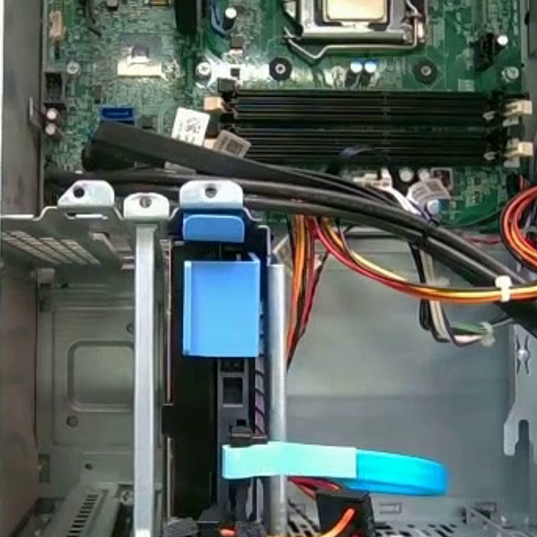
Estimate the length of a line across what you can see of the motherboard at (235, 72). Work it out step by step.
Actual size ≈ 24.1 cm
Edge pixels: (46, 72), (520, 72)
Size in pixels = 520 - 46 = 474 px
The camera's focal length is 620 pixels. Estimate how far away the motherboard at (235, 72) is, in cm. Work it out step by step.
Distance = focal length · actual size / size in pixels = 620 · 24.1 / 474 = 31.5 cm
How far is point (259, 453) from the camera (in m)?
0.158
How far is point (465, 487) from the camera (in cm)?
32.3
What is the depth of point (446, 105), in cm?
30.9
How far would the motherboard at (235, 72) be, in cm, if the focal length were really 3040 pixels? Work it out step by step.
Distance = focal length · actual size / size in pixels = 3040 · 24.1 / 474 = 154.6 cm
